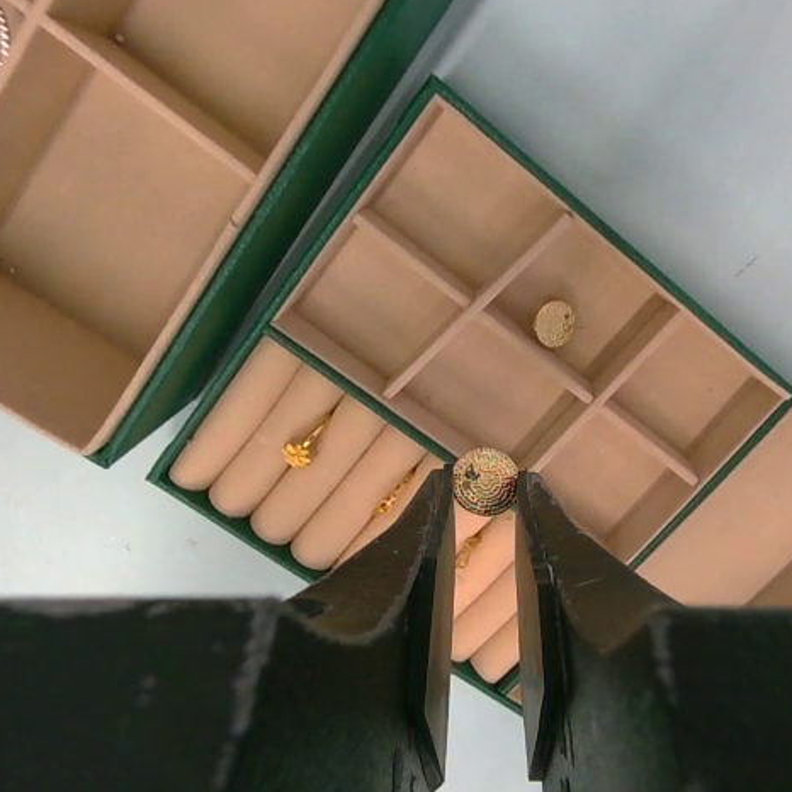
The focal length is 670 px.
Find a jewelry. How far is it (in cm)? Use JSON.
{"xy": [486, 476], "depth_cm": 14.4}
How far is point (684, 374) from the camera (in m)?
0.226
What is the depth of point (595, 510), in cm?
24.1
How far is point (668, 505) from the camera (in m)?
0.230
